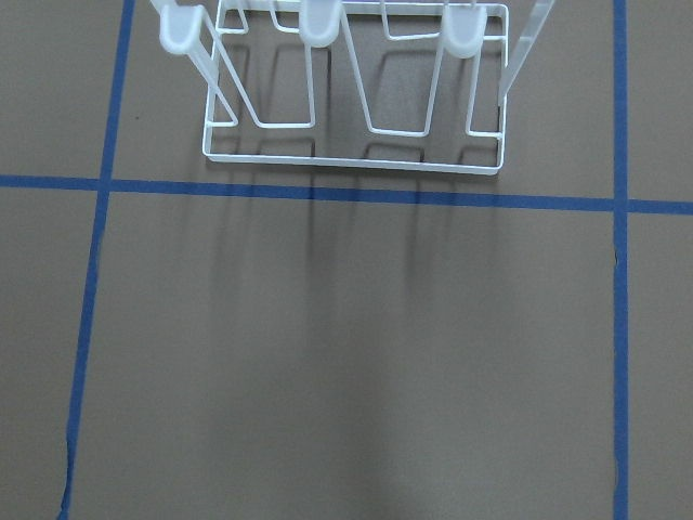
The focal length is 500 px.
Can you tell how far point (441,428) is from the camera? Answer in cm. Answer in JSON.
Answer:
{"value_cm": 36.1}
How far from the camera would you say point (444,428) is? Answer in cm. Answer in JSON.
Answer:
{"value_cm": 36.1}
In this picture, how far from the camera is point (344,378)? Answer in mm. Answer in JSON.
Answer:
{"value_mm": 370}
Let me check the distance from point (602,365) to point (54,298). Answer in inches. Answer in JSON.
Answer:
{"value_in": 16.4}
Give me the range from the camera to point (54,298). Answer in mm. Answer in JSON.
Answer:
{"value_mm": 394}
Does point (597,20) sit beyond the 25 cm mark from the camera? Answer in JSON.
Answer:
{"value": true}
